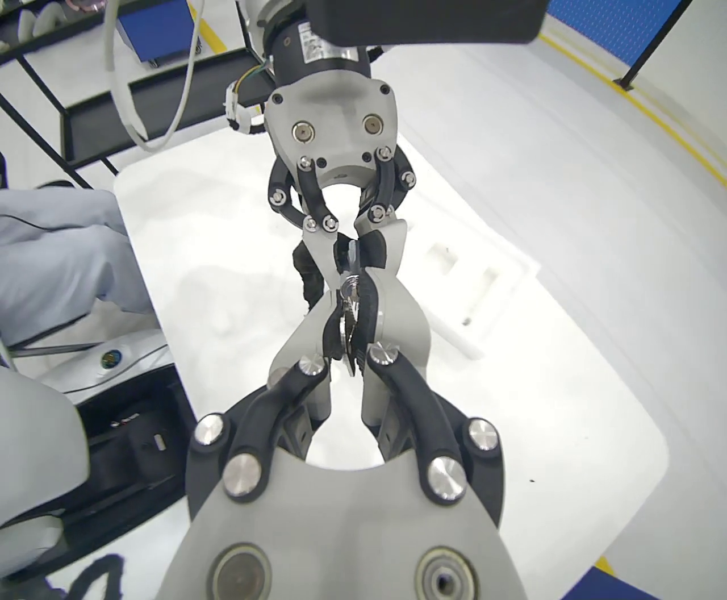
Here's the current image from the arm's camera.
Q: Camera distance of the point at column 586, row 250? A rough figure will do.
A: 1.24m
Q: Quick check: how far is the point at column 586, row 250 from the point at column 464, row 327? A rough figure will do.
A: 1.27m
Q: Estimate how far the point at column 315, row 21 lies from the point at column 429, row 55 in the physical scene. A rough figure will do.
A: 2.32m
